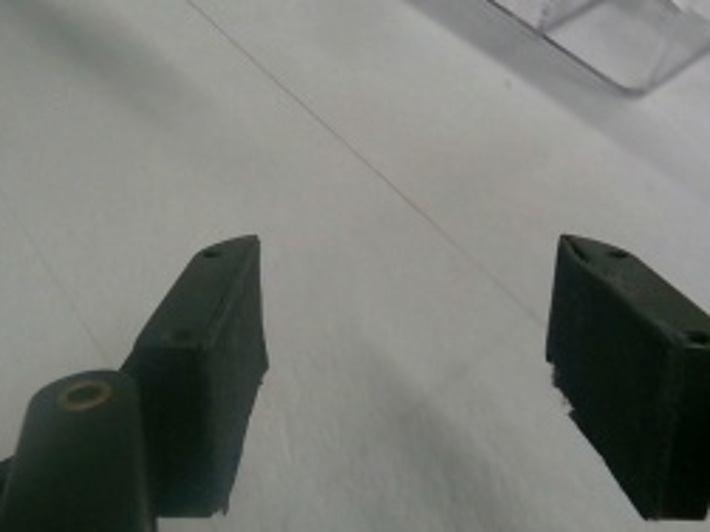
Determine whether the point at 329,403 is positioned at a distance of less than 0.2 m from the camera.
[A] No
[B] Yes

B

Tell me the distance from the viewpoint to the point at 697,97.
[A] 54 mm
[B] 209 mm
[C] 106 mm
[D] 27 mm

B

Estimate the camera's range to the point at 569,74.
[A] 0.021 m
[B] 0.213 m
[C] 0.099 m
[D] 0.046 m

B

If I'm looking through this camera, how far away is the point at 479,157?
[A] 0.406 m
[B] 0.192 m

B

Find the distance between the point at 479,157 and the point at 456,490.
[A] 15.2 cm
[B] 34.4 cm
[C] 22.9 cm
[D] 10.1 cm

D

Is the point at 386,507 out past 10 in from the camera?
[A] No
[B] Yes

A

